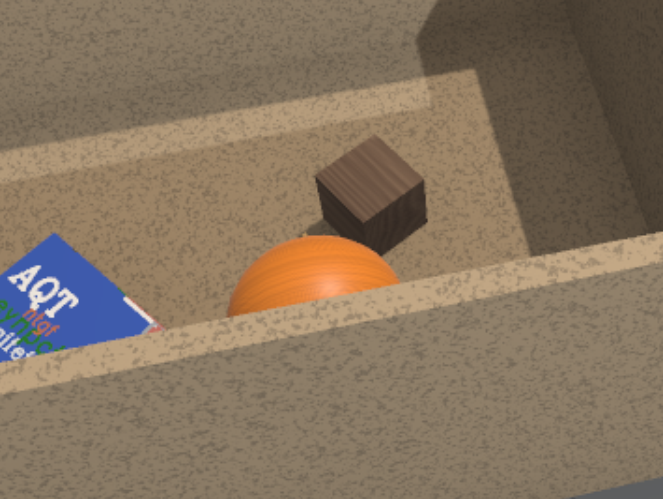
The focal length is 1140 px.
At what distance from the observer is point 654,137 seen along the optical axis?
18.38 inches

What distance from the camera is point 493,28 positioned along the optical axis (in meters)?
0.581

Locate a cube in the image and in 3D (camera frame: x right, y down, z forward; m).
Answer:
[372, 197], at (0.018, -0.023, 0.491)

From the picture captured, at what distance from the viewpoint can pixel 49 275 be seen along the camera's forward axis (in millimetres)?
496

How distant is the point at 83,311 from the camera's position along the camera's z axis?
1.590 feet

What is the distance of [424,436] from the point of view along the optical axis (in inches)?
14.82

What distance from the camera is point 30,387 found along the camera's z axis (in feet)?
1.012

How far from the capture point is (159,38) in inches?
21.98

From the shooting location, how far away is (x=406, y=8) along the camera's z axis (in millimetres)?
563
